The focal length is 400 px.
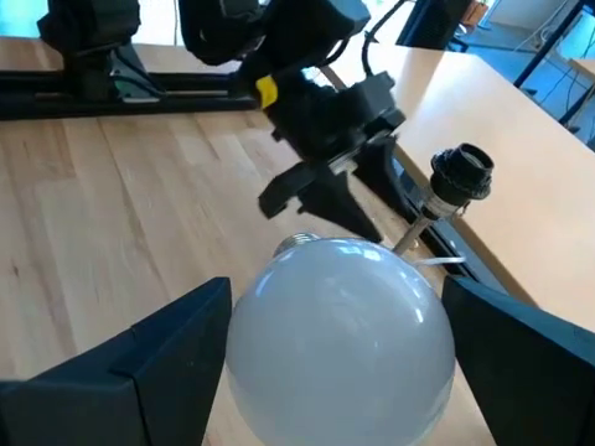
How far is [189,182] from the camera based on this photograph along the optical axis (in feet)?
1.658

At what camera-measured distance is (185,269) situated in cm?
42.2

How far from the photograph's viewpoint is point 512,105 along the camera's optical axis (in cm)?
111.5

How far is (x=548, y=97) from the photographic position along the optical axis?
330.5cm

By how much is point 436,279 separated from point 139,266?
1.213ft

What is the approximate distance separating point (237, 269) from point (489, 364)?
0.377 m

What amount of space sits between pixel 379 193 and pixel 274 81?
0.149m

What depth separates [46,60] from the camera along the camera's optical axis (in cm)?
56.7

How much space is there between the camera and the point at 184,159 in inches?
20.89

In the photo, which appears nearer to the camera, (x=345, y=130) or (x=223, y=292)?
(x=223, y=292)

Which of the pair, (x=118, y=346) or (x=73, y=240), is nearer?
(x=118, y=346)

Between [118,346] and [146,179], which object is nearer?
[118,346]

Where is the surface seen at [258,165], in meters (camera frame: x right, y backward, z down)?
(-0.055, -0.570, -0.082)

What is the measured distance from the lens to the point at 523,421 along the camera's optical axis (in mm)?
72

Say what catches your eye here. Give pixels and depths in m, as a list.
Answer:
- black socket (462,172): 0.305 m
- white lightbulb (340,335): 0.088 m

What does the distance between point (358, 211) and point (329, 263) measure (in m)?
0.260

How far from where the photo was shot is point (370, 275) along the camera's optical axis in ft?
0.311

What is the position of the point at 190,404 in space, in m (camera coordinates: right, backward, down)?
(-0.021, -0.078, 0.035)
